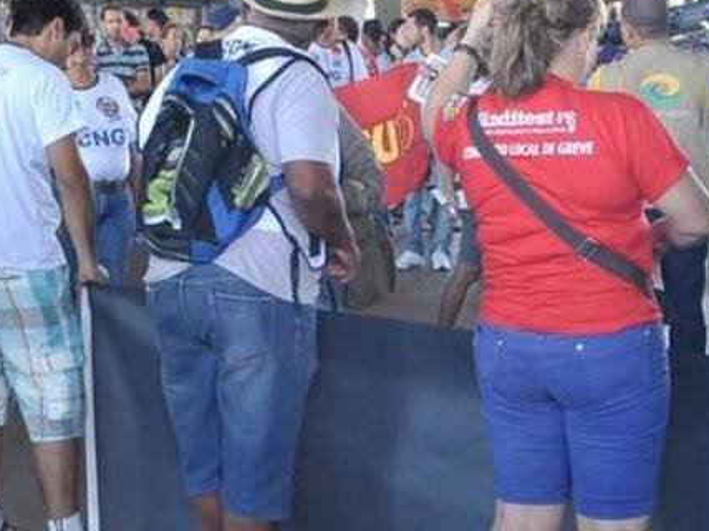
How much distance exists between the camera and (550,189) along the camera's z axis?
3553 millimetres

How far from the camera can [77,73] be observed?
7107 mm

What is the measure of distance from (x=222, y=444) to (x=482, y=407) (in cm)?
82

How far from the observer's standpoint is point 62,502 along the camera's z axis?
4897mm

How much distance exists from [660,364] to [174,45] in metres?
13.6

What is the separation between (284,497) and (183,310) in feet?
1.95

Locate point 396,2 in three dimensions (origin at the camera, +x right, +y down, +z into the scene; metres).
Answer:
(0.65, -4.07, 23.73)

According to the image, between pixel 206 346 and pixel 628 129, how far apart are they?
55.4 inches

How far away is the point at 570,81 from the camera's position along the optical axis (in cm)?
366

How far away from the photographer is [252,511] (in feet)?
13.9

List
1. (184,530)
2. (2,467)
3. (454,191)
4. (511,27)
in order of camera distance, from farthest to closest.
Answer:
1. (454,191)
2. (2,467)
3. (184,530)
4. (511,27)

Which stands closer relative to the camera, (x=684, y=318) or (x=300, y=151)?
(x=300, y=151)

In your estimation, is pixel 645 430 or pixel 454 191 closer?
pixel 645 430

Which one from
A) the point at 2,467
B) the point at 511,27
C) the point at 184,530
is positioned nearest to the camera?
the point at 511,27

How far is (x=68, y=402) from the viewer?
4.90 metres

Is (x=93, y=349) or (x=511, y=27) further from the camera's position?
(x=93, y=349)

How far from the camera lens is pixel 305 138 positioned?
13.3ft

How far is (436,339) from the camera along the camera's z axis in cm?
422

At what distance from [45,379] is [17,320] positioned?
21 centimetres

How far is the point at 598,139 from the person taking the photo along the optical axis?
3.49 metres

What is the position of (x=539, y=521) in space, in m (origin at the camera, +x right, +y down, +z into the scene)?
(0.44, 0.62, 3.75)

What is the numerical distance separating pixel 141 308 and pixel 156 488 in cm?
59

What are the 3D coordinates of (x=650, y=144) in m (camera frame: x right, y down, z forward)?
(0.66, -0.27, 3.48)
